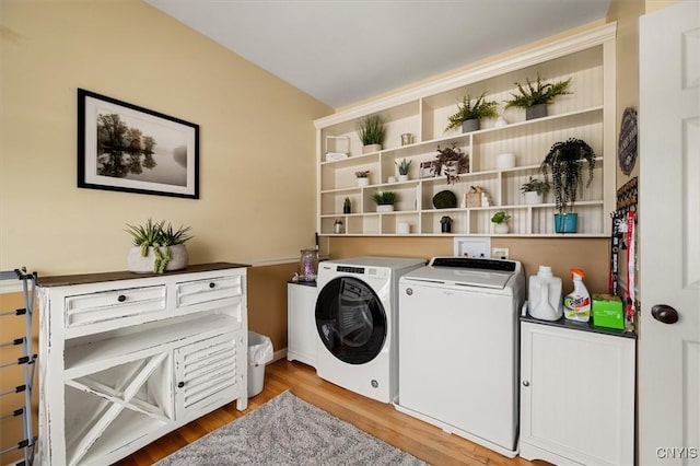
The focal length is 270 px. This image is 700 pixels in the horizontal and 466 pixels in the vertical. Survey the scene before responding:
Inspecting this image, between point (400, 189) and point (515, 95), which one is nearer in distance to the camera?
point (515, 95)

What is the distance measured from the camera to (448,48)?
6.89 feet

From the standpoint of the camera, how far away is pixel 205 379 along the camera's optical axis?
164 centimetres

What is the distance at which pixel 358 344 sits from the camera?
6.50 feet

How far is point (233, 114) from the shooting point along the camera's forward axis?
2.20 metres

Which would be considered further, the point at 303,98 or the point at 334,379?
the point at 303,98

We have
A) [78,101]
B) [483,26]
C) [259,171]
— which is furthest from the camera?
[259,171]

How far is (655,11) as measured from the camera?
3.33ft

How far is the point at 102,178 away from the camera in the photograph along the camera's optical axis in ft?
5.08

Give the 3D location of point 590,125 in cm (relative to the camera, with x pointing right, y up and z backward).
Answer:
(163, 73, -186)

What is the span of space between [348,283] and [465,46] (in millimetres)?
2002

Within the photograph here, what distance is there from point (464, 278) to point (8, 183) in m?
2.37

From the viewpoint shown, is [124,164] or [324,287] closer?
[124,164]

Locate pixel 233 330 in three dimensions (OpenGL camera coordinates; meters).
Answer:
(-0.76, -0.64, -1.79)

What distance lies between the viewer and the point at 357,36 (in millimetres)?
1965

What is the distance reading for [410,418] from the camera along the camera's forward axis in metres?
1.76

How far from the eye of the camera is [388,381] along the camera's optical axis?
1.84m

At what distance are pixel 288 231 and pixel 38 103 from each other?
172 cm

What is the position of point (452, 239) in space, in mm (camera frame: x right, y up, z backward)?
(866, -51, -2316)

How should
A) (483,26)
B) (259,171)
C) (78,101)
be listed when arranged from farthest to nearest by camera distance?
(259,171)
(483,26)
(78,101)

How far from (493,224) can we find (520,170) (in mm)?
436

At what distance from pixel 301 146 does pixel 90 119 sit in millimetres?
1603

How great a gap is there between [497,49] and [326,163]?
1.73 meters
